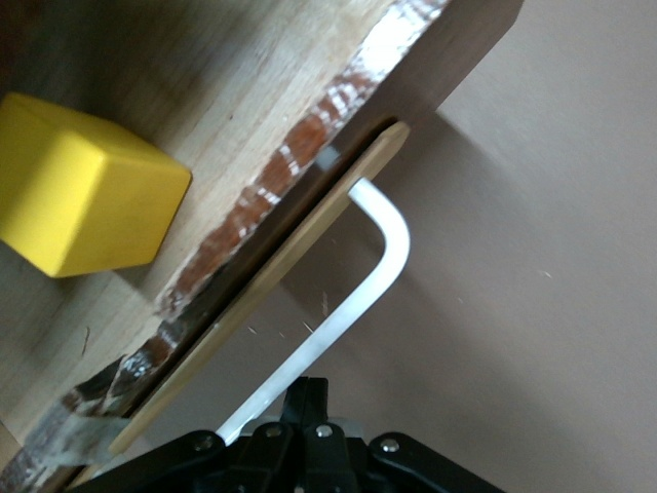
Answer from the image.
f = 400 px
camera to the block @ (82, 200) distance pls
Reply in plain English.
That's 12.0 cm.
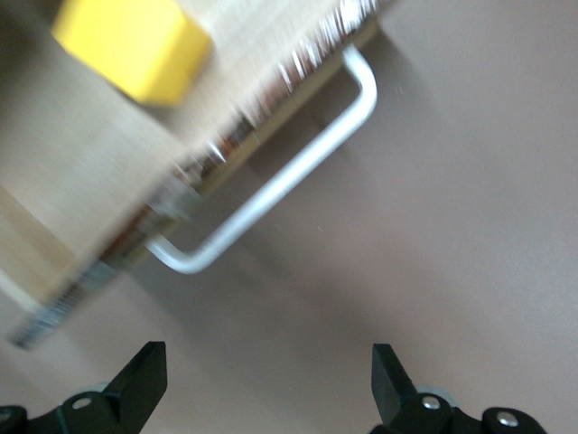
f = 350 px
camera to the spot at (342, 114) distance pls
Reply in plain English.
That's 32.7 cm.
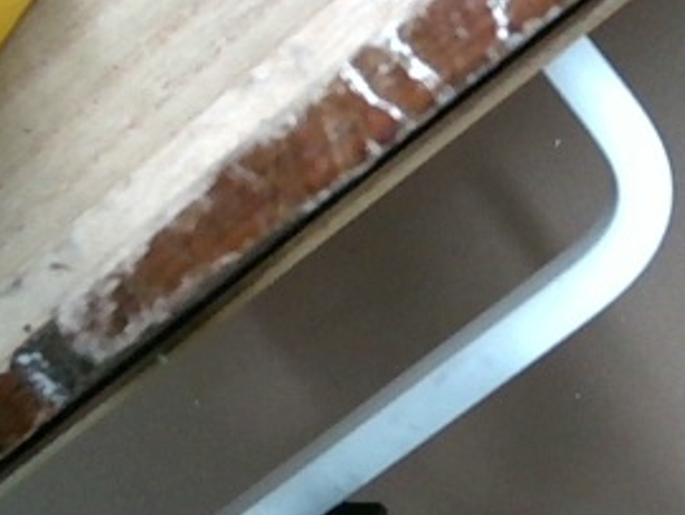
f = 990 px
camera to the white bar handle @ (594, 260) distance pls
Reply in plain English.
That's 12.7 cm.
